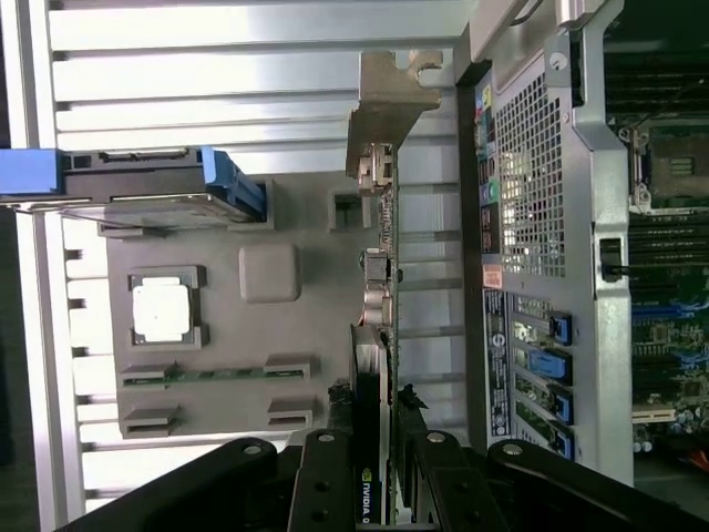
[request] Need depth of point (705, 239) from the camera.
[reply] roughly 13.8in
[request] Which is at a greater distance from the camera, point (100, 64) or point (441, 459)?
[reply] point (100, 64)
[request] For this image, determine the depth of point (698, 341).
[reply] roughly 13.9in
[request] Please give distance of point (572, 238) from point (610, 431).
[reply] roughly 3.6in
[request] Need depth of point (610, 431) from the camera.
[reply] roughly 7.8in
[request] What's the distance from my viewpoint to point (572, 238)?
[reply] roughly 8.4in
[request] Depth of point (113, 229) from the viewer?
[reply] roughly 12.1in
